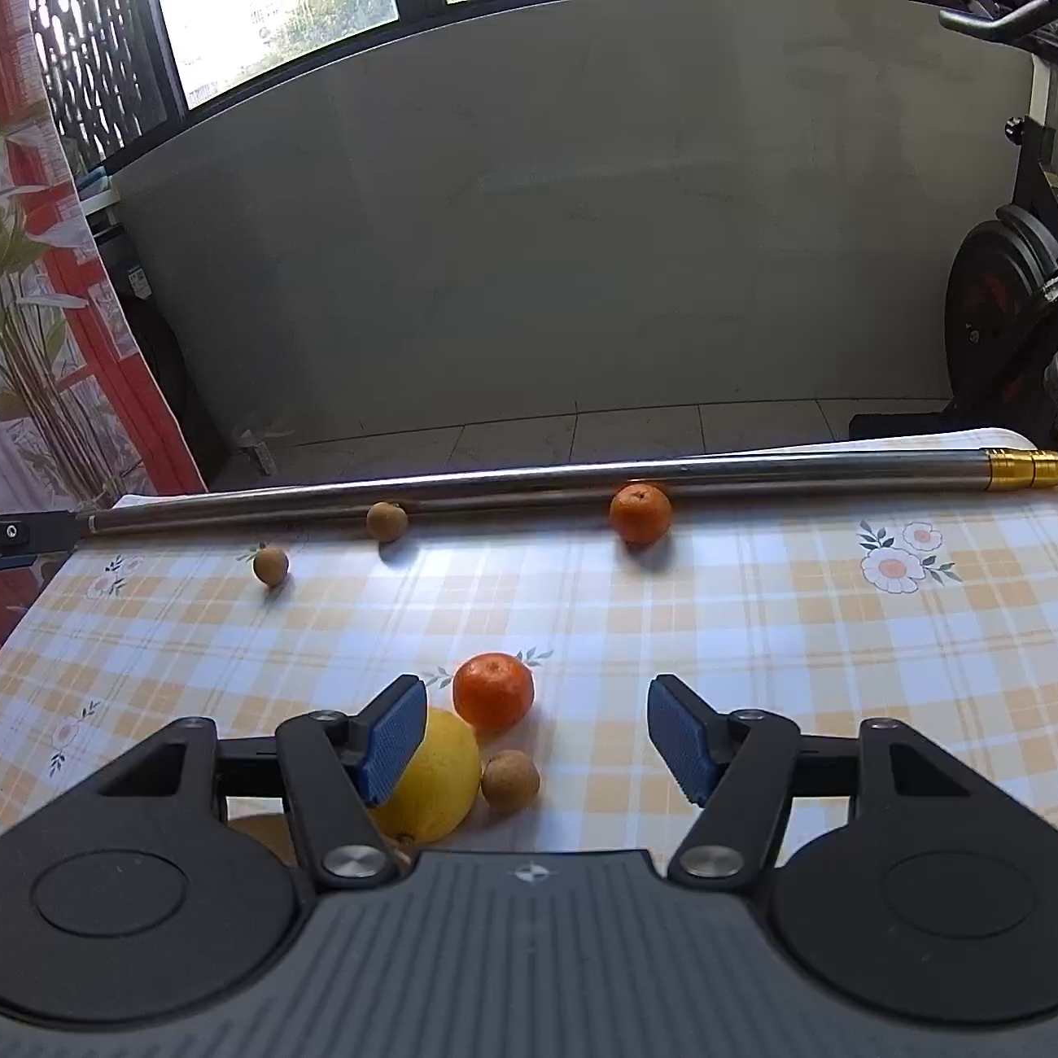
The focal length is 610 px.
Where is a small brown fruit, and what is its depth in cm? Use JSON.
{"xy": [511, 780], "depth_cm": 23.8}
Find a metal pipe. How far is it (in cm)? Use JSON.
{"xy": [918, 468], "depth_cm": 33.9}
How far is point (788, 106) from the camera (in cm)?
90.3
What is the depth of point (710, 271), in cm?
117.9
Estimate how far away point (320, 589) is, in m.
0.392
